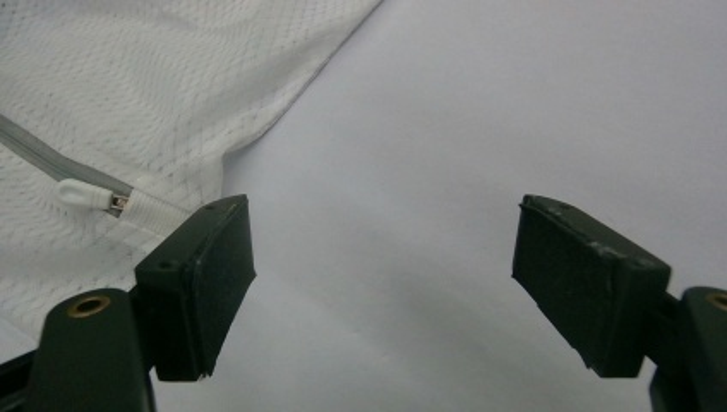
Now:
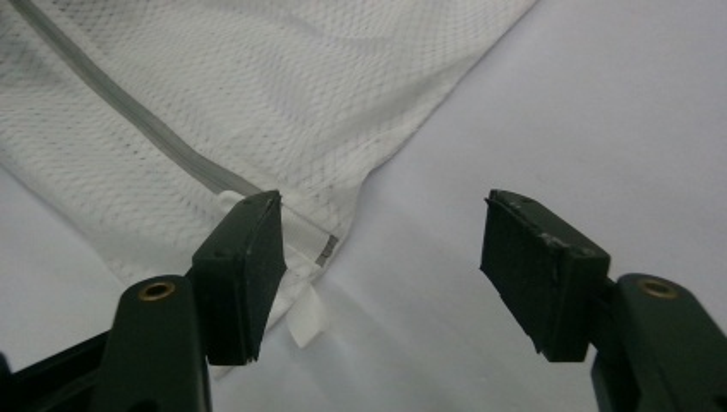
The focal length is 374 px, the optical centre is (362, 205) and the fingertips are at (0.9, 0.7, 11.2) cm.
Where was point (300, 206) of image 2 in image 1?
[152, 188]
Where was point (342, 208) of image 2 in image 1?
[204, 186]
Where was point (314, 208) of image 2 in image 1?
[168, 188]
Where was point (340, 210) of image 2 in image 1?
[202, 188]
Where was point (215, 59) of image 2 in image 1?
[86, 62]
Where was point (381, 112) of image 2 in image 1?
[246, 90]
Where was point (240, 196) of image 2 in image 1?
[97, 188]
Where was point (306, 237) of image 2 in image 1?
[163, 219]
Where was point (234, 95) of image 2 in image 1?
[103, 94]
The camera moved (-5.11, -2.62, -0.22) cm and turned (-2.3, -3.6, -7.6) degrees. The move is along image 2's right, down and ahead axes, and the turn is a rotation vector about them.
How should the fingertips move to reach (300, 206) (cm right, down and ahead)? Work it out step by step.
Same point in image 1: (152, 188)
Lens distortion: small
Without the rotation = (152, 188) rotated by (2.3, 3.6, 7.6) degrees = (186, 148)
Shift in x = 186 - 300 = -114 px
Pixels from centre = 186 - 362 = -176 px
Depth = (focal length * move right - pixels from centre * move ahead) / shift = (374 * (-5.11) - (-176) * (-0.22)) / (-114) = (-1911.14 - 38.72) / (-114) = -1949.86 / (-114) = 17.1 cm
Right of the camera = (x - centre x) * depth / focal length = (300 - 362) * 17.1 / 374 = -2.8 cm
Down from the camera = (y - centre y) * depth / focal length = (206 - 205) * 17.1 / 374 = 0.0 cm
From the fingertips = (right, down, depth) - fingertips = (-2.8, 0.0, 17.1) - (0.9, 0.7, 11.2) = (-3.7, -0.7, 5.9) cm
Between the fingers? no
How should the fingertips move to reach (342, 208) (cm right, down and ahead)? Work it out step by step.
Same point in image 1: (204, 186)
Lens distortion: small
Without the rotation = (204, 186) rotated by (2.3, 3.6, 7.6) degrees = (235, 153)
Shift in x = 235 - 342 = -107 px
Pixels from centre = 235 - 362 = -127 px
Depth = (focal length * move right - pixels from centre * move ahead) / shift = (374 * (-5.11) - (-127) * (-0.22)) / (-107) = (-1911.14 - 27.94) / (-107) = -1939.08 / (-107) = 18.1 cm
Right of the camera = (x - centre x) * depth / focal length = (342 - 362) * 18.1 / 374 = -1.0 cm
Down from the camera = (y - centre y) * depth / focal length = (208 - 205) * 18.1 / 374 = 0.1 cm
From the fingertips = (right, down, depth) - fingertips = (-1.0, 0.1, 18.1) - (0.9, 0.7, 11.2) = (-1.9, -0.6, 6.9) cm
Between the fingers? no
